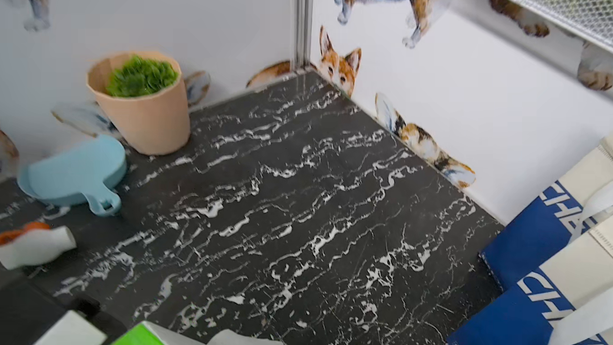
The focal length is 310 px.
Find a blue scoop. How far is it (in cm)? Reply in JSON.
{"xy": [75, 177], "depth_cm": 48.4}
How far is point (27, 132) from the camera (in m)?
0.534
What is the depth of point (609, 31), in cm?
30.2
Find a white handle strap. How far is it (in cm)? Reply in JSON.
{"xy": [575, 327], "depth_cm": 27.1}
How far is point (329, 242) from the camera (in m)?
0.507
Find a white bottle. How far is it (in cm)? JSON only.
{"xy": [39, 245], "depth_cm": 40.3}
